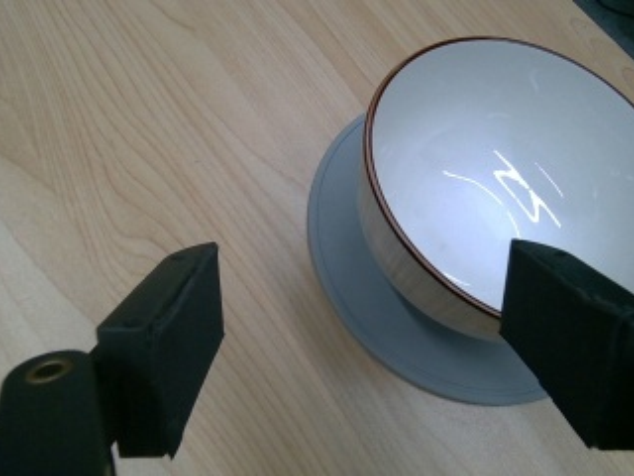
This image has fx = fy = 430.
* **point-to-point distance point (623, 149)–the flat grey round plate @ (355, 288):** 0.118 meters
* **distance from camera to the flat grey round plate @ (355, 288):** 0.187 meters
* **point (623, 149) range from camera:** 0.161 meters
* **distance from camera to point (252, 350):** 0.175 meters
